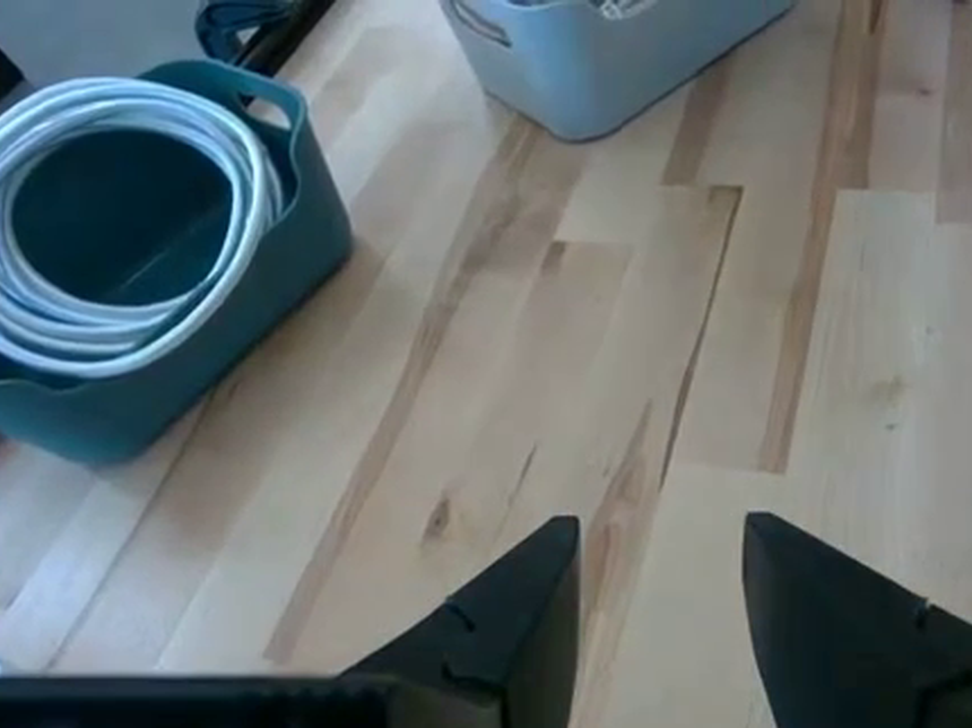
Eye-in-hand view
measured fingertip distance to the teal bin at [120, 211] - 16.9 inches.
